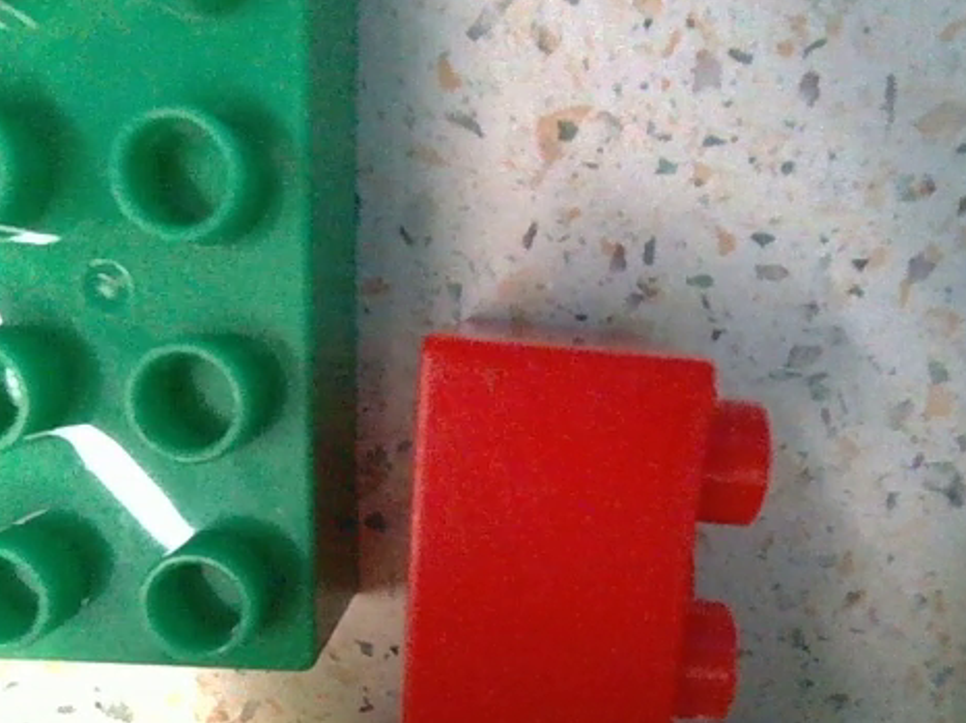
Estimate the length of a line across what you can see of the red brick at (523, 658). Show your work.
True span: about 2.6 cm
Opposite edges: (405, 652), (730, 670)
Apparent span = sqrt((730 - 405)^2 + (670 - 652)^2) = 325 px
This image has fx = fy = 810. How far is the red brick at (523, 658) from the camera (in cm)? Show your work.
Distance from the camera = focal length * true span / apparent span = 810 * 2.6 / 325 = 6.5 cm
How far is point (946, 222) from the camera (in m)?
0.079
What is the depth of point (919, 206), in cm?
7.9
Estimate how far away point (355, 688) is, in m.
0.090
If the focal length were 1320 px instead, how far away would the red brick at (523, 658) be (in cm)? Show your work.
Distance from the camera = focal length * true span / apparent span = 1320 * 2.6 / 325 = 10.6 cm
